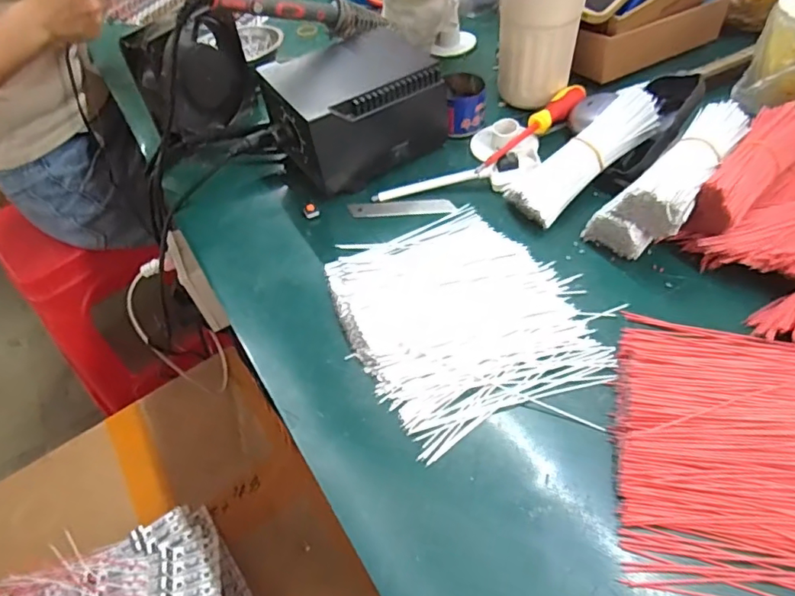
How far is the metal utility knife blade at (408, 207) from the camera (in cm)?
48.0
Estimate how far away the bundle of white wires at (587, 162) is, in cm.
45.5
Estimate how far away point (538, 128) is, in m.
0.502
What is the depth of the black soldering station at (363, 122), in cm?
50.3
